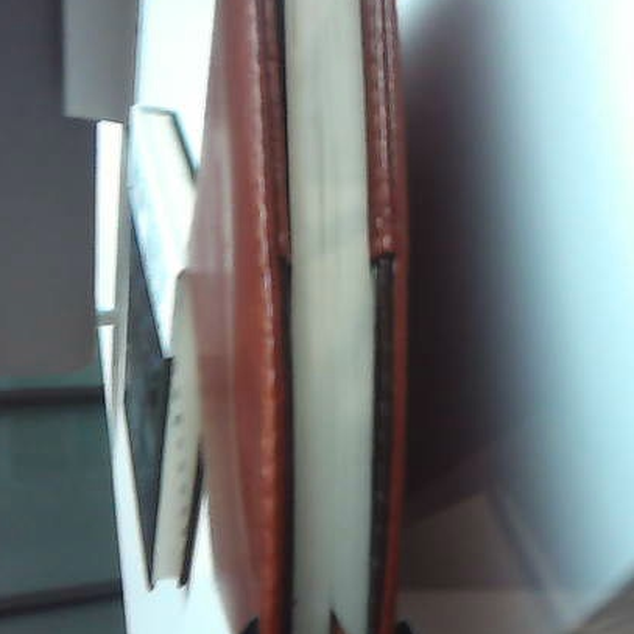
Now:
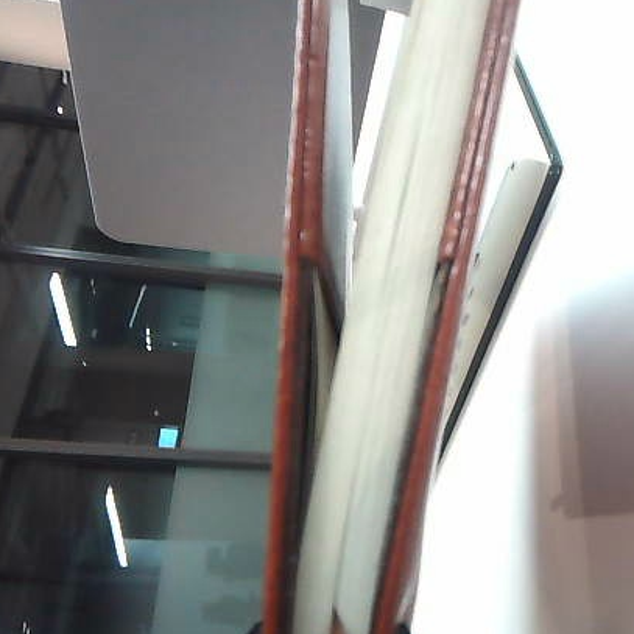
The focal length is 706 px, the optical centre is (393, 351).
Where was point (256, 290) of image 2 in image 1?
[36, 410]
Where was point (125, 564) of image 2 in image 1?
out of view
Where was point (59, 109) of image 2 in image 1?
out of view
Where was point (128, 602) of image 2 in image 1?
out of view
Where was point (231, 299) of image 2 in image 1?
[11, 423]
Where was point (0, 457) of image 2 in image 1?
out of view
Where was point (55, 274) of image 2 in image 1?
out of view
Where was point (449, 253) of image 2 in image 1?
moved
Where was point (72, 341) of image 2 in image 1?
out of view
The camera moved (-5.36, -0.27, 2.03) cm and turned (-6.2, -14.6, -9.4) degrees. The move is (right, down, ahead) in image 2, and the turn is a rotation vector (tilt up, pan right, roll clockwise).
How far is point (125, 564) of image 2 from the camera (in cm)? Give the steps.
Match in image 1: out of view, so can't triangulate
Depth: about 308.4 cm
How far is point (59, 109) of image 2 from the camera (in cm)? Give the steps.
Match in image 1: out of view, so can't triangulate
Depth: about 428.9 cm
